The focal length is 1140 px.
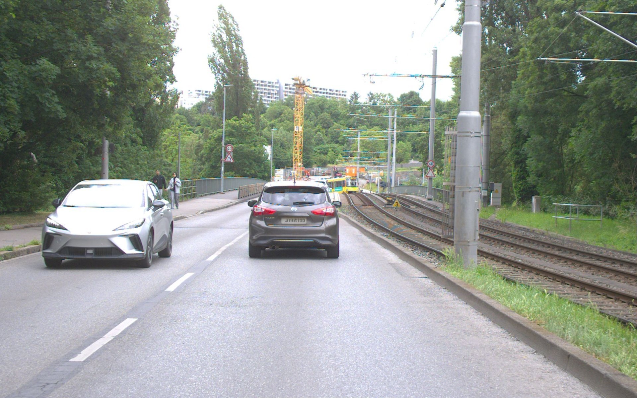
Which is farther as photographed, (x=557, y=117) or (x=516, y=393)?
(x=557, y=117)

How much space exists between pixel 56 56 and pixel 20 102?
5511 mm

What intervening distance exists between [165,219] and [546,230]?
2546 cm

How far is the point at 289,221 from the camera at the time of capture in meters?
21.2

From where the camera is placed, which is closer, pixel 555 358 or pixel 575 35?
pixel 555 358

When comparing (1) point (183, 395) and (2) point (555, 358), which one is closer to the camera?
(1) point (183, 395)

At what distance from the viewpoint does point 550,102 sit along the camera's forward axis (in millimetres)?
58835

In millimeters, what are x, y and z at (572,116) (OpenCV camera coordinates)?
(12513, -3783, 55495)

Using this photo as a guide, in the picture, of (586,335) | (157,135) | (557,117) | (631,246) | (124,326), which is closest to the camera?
(586,335)

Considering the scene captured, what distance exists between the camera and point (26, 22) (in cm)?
2960

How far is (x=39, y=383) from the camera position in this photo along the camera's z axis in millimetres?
8352

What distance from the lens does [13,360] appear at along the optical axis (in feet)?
31.4

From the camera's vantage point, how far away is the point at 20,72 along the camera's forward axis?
28981mm

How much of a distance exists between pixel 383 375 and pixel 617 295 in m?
12.7

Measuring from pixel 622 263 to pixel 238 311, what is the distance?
18643 millimetres

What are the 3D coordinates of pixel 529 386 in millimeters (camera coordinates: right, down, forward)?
(1602, 1430, 8534)

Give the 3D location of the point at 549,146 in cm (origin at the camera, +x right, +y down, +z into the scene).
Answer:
(1232, -253, 6010)

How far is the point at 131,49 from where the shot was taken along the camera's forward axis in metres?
31.4

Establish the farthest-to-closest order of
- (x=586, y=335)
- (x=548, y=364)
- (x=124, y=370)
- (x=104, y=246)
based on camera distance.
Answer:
(x=104, y=246) > (x=586, y=335) > (x=548, y=364) > (x=124, y=370)

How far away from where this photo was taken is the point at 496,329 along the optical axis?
11.8m

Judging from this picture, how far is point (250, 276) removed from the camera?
1769cm

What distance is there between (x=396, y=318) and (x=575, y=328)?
2.25m

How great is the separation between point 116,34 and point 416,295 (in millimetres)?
18796
